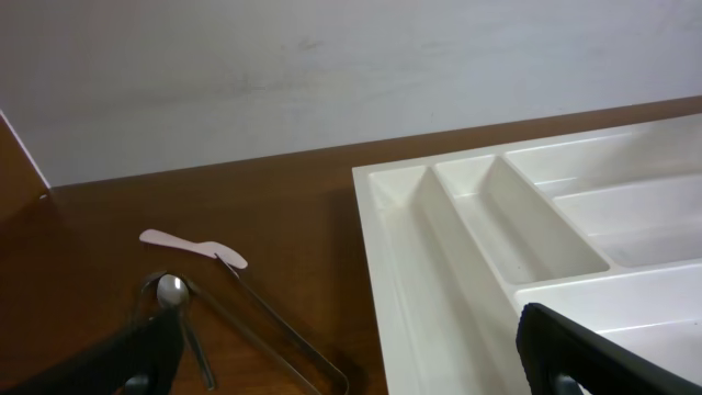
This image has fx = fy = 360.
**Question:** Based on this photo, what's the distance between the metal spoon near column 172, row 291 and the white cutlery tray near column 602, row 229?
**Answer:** About 42.6 cm apart.

